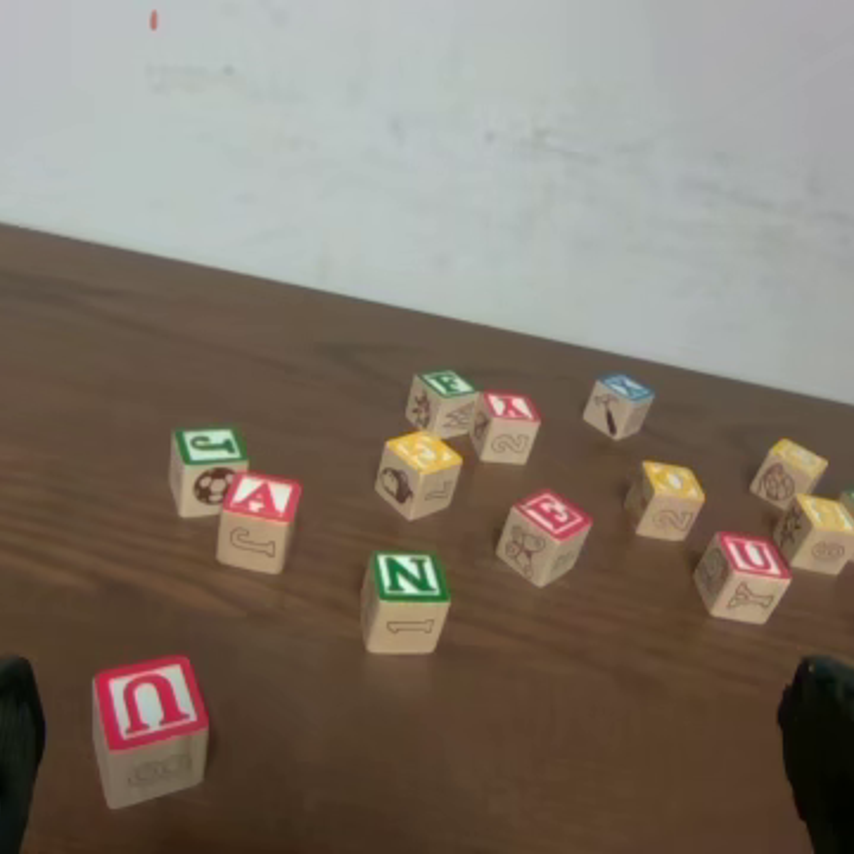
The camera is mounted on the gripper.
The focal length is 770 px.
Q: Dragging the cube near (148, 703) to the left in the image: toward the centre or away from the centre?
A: Away from the centre
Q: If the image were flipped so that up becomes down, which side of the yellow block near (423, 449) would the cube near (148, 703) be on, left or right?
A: Left
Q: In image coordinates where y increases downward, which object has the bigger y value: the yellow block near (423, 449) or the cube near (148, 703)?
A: The cube
